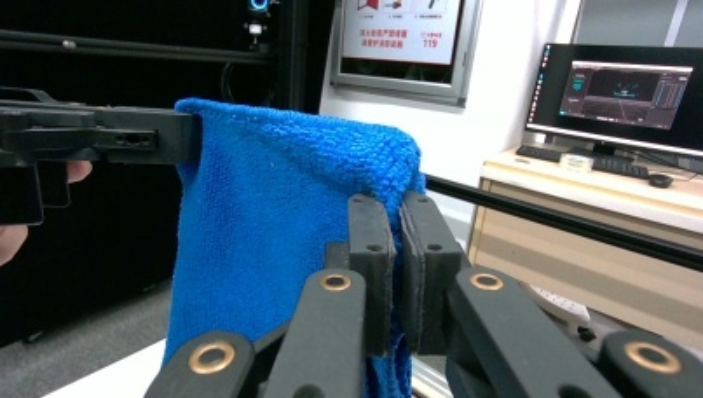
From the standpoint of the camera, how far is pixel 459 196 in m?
1.11

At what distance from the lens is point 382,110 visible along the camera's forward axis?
1.57m

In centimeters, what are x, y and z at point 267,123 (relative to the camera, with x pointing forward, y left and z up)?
(15.7, 3.5, 3.1)

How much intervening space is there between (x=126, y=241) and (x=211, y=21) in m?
0.89

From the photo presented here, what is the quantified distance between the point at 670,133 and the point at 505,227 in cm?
65.7

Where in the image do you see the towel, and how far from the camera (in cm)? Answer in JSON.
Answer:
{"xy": [273, 224], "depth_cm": 16.2}

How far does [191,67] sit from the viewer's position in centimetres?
132.9

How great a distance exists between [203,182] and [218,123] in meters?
0.03

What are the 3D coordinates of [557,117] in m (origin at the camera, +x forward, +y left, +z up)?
(1.549, -0.849, 0.335)

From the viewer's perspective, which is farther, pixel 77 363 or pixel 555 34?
pixel 555 34

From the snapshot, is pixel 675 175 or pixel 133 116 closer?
pixel 133 116

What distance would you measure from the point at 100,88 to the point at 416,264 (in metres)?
1.34

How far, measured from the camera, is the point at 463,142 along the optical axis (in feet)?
4.55

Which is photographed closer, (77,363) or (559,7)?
(77,363)

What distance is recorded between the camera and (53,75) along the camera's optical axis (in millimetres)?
1026

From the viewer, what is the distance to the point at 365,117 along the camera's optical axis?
1630 mm

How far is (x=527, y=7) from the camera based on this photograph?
4.419ft

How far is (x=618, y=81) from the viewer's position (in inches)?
54.71
